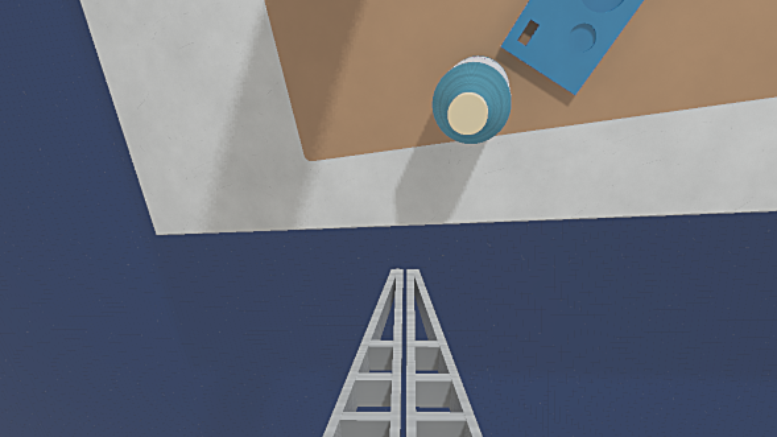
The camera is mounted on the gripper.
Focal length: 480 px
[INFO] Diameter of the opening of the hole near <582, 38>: 27mm
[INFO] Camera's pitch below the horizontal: 66°
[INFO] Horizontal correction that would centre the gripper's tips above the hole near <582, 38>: 114mm
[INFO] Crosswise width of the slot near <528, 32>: 11mm
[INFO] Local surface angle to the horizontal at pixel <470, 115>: 0°
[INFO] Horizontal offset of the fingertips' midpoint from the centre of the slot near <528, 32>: 75mm
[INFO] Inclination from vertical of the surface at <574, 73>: 90°
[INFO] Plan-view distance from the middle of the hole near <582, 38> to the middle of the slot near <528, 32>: 52mm
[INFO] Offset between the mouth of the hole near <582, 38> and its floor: 5mm
